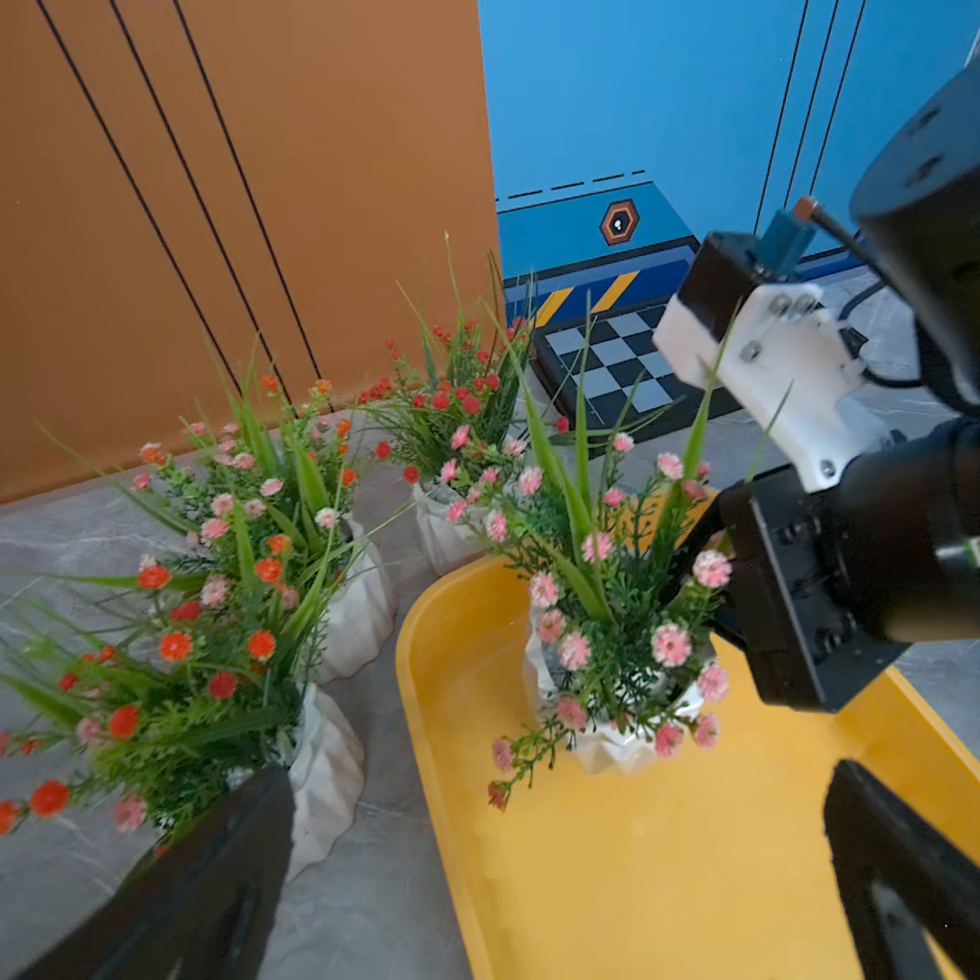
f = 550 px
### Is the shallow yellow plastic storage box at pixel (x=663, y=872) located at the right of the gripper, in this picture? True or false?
true

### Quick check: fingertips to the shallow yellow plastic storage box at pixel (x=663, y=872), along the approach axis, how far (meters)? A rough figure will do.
0.12

